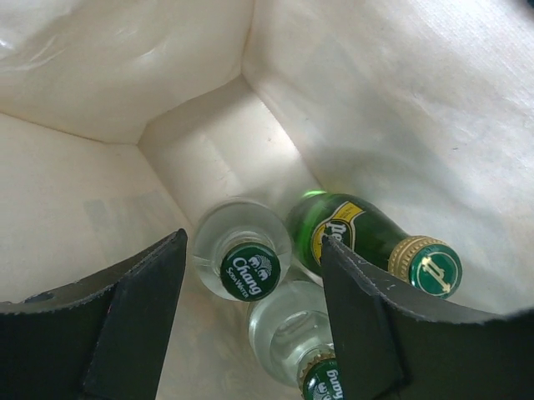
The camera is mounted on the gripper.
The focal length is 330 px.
[request] How far are the gripper fingertips from the Chang bottle at [242, 242]?
[reply] It's 0.5 centimetres.
[request] left or right to line up w/ the Perrier at [423, 262]?
[reply] Right, that's it.
[request] Looking at this photo, what's the depth of the Perrier at [423, 262]?
[reply] The camera is 13.5 centimetres from the Perrier at [423, 262].
